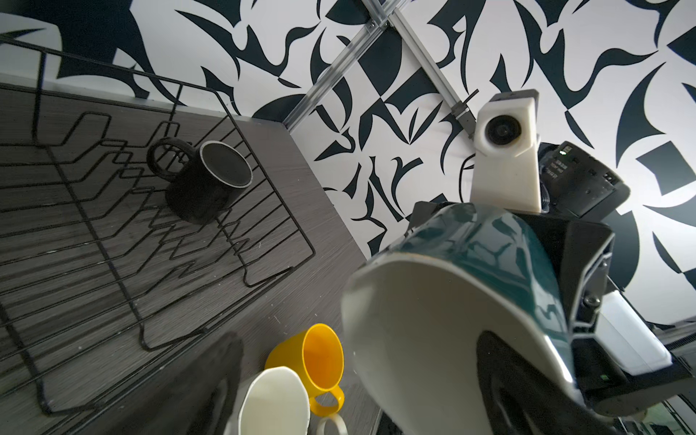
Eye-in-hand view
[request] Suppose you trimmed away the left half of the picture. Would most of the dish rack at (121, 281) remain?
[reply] No
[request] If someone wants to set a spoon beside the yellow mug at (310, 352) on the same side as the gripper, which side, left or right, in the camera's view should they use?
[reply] Right
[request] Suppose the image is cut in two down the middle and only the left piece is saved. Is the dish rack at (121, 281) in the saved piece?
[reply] Yes
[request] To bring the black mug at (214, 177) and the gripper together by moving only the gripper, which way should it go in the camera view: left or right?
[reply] Left
